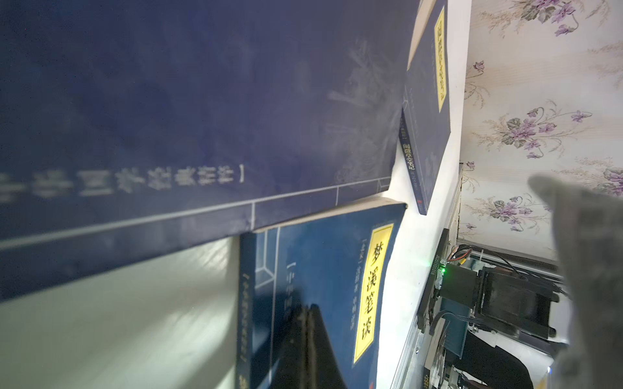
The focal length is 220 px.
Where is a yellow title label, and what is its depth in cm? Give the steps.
Location: (379, 241)
Opposite edges: (359, 357), (382, 226)
Apparent size = √((382 - 359)² + (357 - 226)²) = 133 px
Real size ≈ 8.8 cm
Distance = focal length × real size / apparent size = 220 × 8.8 / 133 = 14.6 cm
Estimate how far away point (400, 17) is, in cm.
12.2
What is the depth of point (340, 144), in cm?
9.5
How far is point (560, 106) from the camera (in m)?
0.450
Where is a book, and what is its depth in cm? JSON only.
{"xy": [314, 261], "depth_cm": 9.3}
